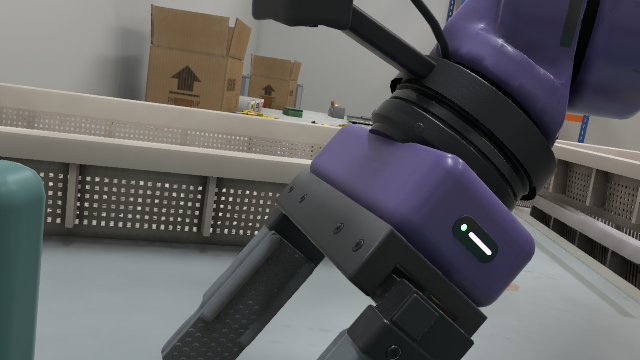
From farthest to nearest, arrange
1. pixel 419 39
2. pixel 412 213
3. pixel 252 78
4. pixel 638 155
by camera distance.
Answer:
1. pixel 419 39
2. pixel 252 78
3. pixel 638 155
4. pixel 412 213

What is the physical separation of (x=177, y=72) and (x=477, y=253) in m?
1.439

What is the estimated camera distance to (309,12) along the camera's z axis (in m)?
0.163

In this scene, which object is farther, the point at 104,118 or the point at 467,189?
the point at 104,118

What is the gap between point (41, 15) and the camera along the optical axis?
114.8cm

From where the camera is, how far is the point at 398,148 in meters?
0.193

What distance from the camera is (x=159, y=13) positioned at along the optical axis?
58.12 inches

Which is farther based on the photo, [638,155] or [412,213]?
[638,155]

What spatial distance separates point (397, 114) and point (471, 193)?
44mm

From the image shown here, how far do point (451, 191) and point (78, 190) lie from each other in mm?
356

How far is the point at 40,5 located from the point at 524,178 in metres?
1.188

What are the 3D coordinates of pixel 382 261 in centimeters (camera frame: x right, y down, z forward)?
(1.8, 2.4, 16.4)

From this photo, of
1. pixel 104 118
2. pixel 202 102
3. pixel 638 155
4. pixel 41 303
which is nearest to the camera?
pixel 41 303

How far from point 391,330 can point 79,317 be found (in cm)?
23.2

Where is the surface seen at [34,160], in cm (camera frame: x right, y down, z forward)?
(-21.4, -1.5, 42.4)

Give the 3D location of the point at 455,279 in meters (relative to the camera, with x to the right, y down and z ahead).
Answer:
(0.042, 0.031, 0.175)

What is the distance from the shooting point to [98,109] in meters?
0.797

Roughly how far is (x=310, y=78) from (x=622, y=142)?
221.7 centimetres

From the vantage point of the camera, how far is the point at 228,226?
0.483 meters

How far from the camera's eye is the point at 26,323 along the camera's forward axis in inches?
2.66

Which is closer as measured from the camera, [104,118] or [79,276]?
[79,276]

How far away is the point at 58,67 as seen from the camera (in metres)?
1.249

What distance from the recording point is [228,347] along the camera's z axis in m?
0.258
